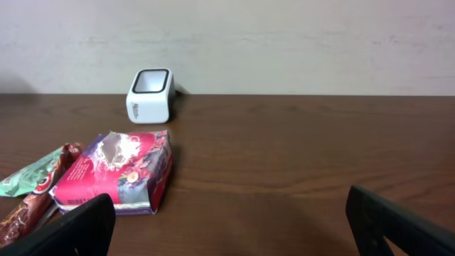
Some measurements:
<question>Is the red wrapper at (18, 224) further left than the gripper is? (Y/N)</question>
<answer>Y</answer>
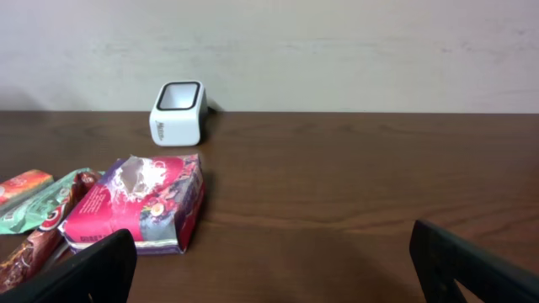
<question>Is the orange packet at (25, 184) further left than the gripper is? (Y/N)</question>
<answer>Y</answer>
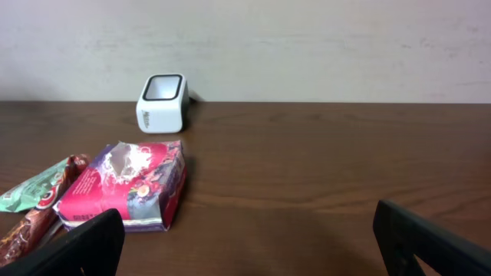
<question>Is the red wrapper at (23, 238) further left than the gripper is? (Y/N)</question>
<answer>Y</answer>
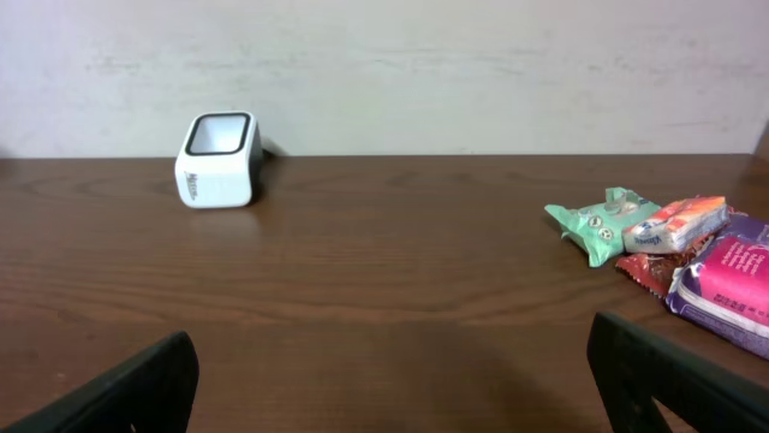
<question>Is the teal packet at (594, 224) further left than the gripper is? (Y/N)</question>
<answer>N</answer>
